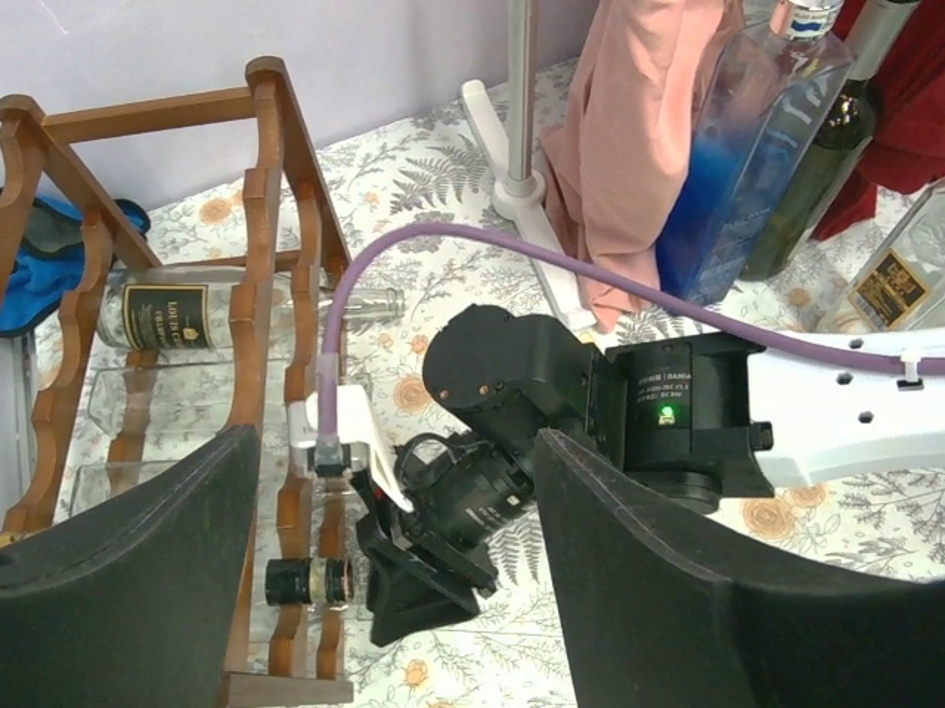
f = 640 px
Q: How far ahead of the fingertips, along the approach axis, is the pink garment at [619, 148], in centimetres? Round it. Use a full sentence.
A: Ignoring sideways offset, the pink garment at [619, 148] is ahead of the fingertips along the approach axis by 33 centimetres.
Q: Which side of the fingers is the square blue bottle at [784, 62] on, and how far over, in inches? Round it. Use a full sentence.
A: Laterally, the square blue bottle at [784, 62] lies away from the gripper tips by 9 inches right.
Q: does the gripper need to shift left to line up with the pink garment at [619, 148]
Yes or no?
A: No.
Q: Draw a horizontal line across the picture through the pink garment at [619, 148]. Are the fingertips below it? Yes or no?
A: Yes.
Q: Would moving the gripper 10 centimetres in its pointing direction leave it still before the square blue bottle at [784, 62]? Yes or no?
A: Yes.
